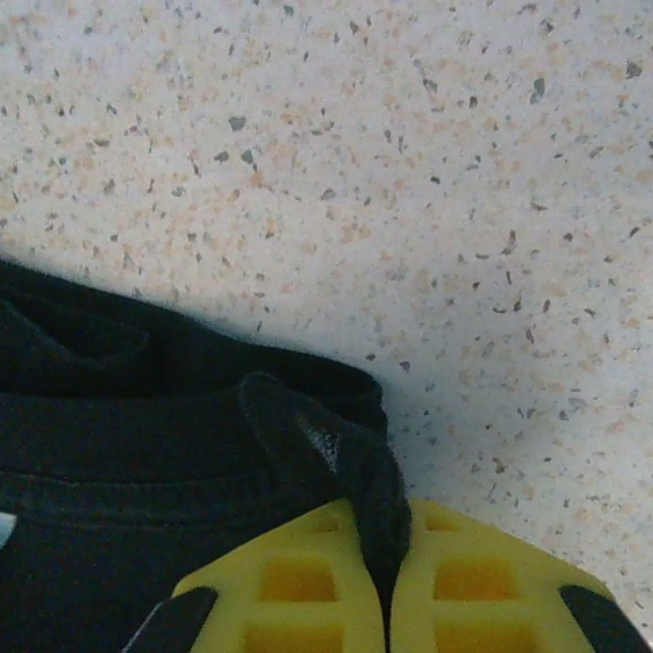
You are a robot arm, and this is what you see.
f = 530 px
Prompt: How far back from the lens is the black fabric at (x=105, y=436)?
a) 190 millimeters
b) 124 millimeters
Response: b

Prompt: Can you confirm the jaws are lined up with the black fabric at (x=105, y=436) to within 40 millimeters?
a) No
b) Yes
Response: a

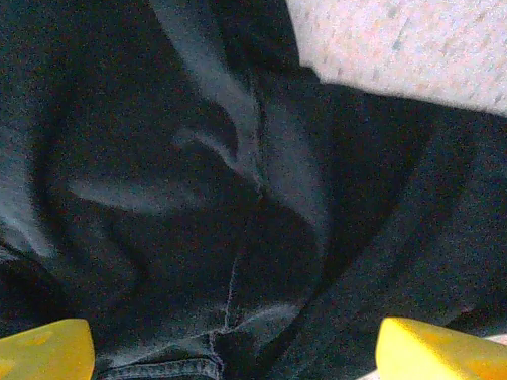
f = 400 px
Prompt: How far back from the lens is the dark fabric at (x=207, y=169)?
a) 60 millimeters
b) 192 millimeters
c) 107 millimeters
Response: b

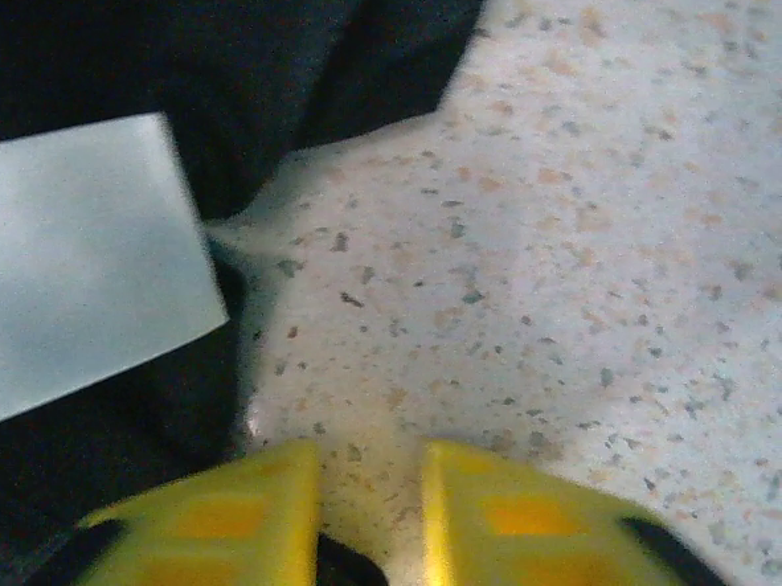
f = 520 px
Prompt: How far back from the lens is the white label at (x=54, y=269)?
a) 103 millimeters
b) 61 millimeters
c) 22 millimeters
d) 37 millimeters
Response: b

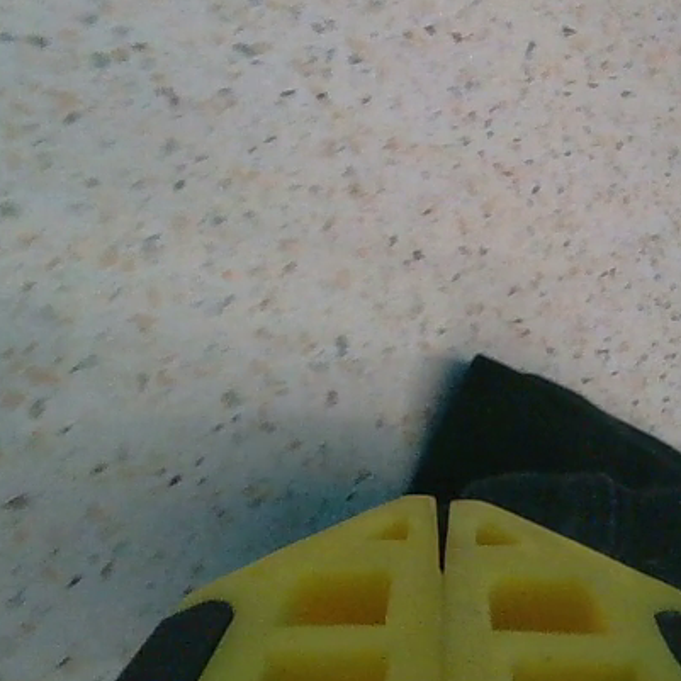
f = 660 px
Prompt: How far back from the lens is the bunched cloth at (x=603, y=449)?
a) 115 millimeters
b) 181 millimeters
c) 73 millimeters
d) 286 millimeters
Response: b

